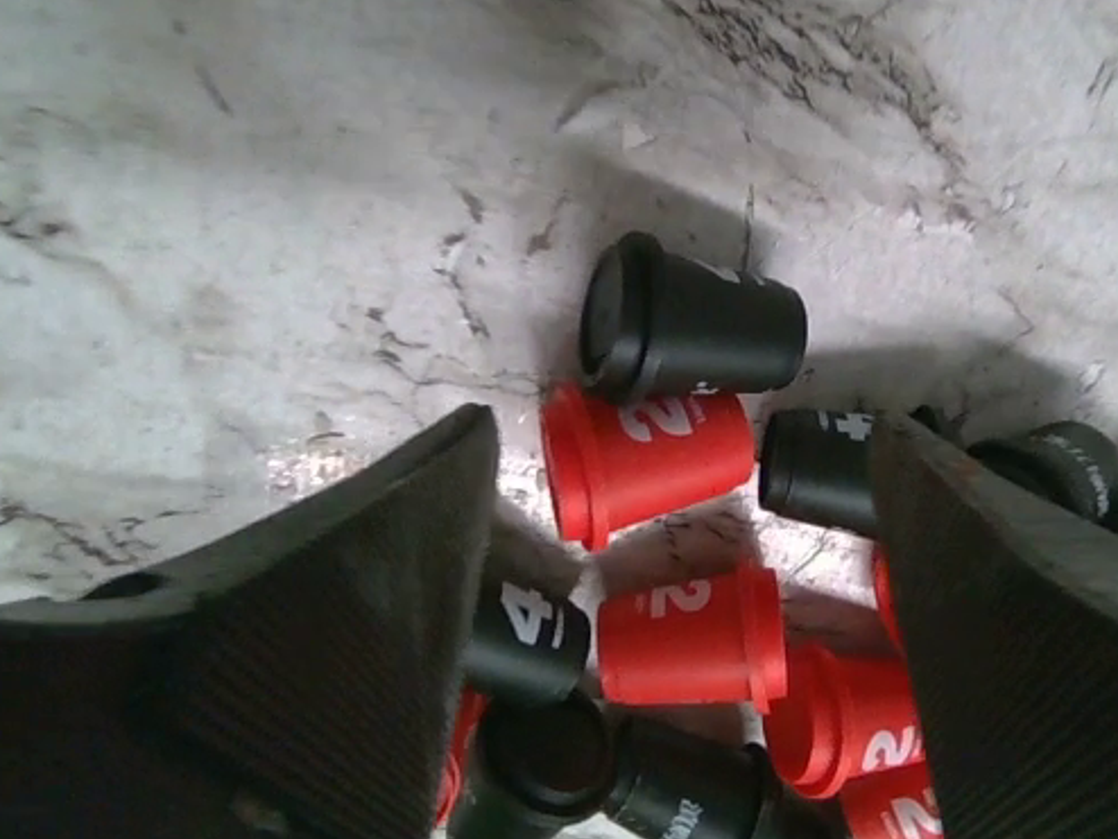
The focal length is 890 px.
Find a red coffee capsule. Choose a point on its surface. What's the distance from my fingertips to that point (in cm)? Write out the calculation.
Where the fingertips would meet: at (652, 424), depth: about 15.0 cm
Red coffee capsule: at (648, 460), depth: about 18.5 cm
Forward = object depth - fingertip depth = 18.5 - 15.0 = 3.5 cm
Right of the fingertips: about -0.2 cm
Down from the fingertips: about 1.2 cm
Distance = sqrt(forward^2 + right^2 + down^2) = sqrt(3.5^2 + (-0.2)^2 + 1.2^2) = 3.7 cm
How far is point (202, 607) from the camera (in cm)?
6.6
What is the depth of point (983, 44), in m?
0.199
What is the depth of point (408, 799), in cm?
10.2
